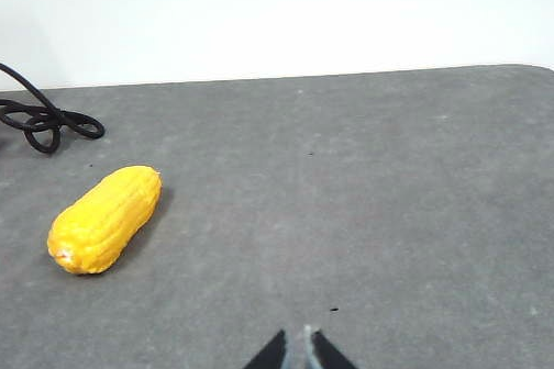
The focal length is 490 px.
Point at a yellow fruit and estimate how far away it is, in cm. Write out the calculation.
Location: (90, 233)
Endpoints: (85, 195), (129, 239)
Size in the image = √((129 − 85)² + (239 − 195)²) = 62 px
Actual size ≈ 4.6 cm
Distance from the camera = focal length × actual size / size in the image = 490 × 4.6 / 62 = 36.4 cm
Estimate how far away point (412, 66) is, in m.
0.75
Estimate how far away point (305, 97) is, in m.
0.67
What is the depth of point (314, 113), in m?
0.61
